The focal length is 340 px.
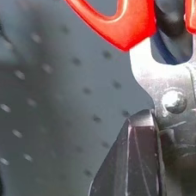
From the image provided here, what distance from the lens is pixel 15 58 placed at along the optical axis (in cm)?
28.5

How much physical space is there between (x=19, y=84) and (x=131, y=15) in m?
0.21

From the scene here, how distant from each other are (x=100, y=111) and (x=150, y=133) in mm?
204

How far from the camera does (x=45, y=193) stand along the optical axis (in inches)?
13.52

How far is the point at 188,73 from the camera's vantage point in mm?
96

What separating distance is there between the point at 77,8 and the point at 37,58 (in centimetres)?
18.7

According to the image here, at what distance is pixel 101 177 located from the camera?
0.07 m

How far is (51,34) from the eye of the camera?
270mm

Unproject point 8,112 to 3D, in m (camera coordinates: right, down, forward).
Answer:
(-0.077, 0.012, 0.309)

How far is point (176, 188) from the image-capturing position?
0.10 meters

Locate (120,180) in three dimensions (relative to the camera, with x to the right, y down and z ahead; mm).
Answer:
(5, 17, 69)

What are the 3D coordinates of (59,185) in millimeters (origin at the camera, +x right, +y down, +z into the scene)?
(-36, 83, 333)

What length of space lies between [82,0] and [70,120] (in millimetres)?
206

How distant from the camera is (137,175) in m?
0.07

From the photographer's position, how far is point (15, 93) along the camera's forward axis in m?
0.30

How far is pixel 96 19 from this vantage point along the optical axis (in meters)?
0.10

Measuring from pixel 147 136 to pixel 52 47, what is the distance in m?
0.20
